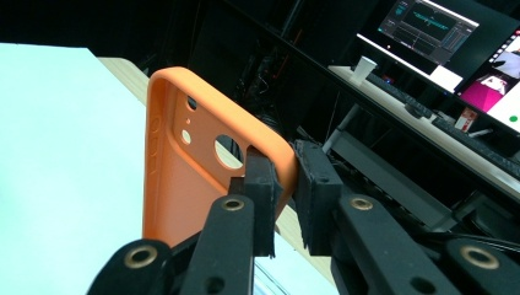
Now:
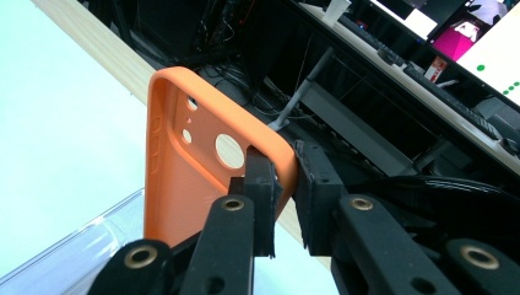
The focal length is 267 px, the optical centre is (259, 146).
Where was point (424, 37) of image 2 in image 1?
[451, 90]
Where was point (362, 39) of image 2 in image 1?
[389, 95]
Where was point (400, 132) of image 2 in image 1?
[435, 179]
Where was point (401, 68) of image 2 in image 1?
[430, 120]
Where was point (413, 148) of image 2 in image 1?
[451, 196]
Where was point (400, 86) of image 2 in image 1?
[428, 141]
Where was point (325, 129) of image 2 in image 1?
[357, 175]
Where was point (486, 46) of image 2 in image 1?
[516, 98]
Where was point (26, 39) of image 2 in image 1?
[134, 126]
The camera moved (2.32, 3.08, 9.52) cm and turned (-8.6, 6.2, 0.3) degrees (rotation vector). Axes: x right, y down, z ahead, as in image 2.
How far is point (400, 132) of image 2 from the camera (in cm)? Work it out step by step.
Same point in image 1: (435, 179)
Lens distortion: small
With the camera's turn undone = (435, 179) rotated by (8.6, -6.2, -0.3) degrees = (395, 137)
Disparity in x = 395 − 400 = -5 px, too small to triangulate
Depth ≈ 160.8 cm
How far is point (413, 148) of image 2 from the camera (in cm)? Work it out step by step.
Same point in image 1: (451, 196)
Lens distortion: small
With the camera's turn undone = (451, 196) rotated by (8.6, -6.2, -0.3) degrees = (408, 153)
Disparity in x = 408 − 413 = -5 px, too small to triangulate
Depth ≈ 159.6 cm
